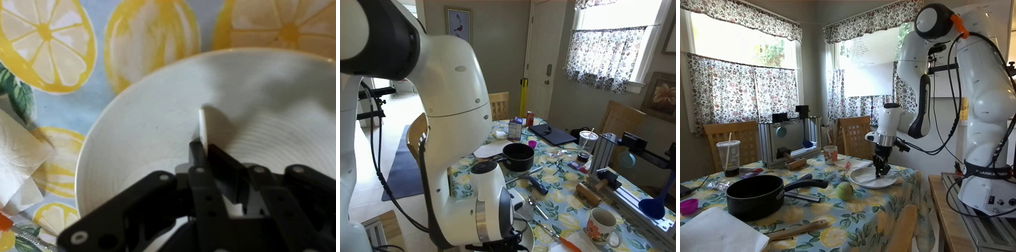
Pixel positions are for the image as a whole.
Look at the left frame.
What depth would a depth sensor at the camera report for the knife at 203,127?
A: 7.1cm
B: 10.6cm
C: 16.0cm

C

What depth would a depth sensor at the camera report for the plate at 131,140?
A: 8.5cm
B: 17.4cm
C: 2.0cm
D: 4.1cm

B

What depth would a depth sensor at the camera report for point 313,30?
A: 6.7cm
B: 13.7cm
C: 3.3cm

B

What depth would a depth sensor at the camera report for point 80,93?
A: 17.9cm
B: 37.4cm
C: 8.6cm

A

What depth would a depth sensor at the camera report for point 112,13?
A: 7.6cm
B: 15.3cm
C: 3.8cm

B

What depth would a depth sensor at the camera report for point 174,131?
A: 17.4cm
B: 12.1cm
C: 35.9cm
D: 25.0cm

A

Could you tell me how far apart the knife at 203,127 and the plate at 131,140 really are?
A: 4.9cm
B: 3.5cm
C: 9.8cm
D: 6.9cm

A

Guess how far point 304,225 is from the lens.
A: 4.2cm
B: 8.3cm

B

